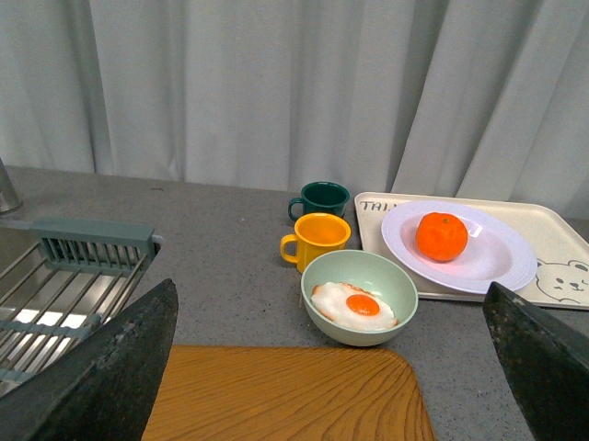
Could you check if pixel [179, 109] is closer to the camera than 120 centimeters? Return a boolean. True
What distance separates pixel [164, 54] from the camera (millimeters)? In camera coordinates, pixel [164, 54] has a depth of 614 millimeters.
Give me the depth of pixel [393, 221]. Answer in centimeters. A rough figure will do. The range from the camera to pixel [393, 221] is 61 centimeters.
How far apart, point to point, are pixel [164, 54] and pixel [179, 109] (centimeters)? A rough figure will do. Measured in 3D, the distance from pixel [164, 54] to pixel [179, 109] is 9 centimeters.
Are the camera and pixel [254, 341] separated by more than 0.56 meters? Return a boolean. False
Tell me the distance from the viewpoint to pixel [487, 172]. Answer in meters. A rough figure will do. Looking through the camera, pixel [487, 172] is about 0.66 meters away.
